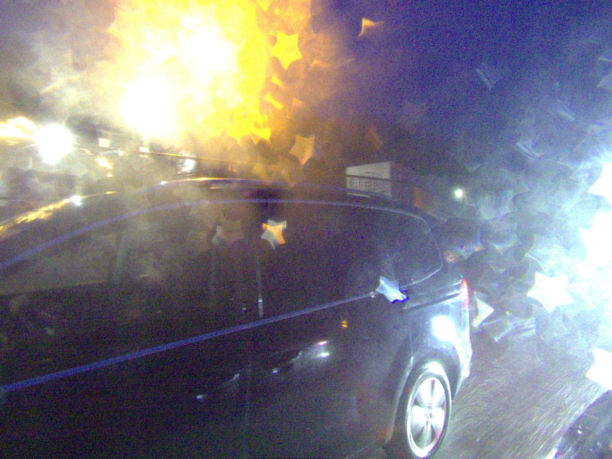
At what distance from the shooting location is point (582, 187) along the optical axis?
29.2 meters

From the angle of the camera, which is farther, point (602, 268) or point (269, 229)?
point (602, 268)

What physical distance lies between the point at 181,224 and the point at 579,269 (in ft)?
50.6

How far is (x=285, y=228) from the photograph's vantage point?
5.99ft

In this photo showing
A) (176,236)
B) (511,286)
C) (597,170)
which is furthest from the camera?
(597,170)

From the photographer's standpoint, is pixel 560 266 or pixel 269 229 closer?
pixel 269 229

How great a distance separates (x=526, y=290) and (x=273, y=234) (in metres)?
9.46

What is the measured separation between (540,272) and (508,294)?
155 inches

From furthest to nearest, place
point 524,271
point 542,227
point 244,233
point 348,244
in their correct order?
point 542,227 → point 524,271 → point 348,244 → point 244,233

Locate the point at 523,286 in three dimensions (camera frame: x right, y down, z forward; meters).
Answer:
(5.30, 1.34, 9.58)

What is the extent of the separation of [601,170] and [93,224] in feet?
116

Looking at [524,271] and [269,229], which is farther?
[524,271]

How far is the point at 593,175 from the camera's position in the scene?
28681 mm

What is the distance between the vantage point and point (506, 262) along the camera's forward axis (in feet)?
51.7

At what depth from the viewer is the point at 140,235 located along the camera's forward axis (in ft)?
4.70

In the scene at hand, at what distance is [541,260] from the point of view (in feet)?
55.6

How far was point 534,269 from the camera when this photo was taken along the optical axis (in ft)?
43.5

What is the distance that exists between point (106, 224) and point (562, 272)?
45.5 ft

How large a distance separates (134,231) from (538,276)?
38.8 feet

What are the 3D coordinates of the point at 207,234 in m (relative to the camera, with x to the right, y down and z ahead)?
(-0.45, 0.02, 1.70)

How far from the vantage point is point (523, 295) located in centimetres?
866

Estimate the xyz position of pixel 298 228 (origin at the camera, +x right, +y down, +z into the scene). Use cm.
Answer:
(-4, -1, 198)

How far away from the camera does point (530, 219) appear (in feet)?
216
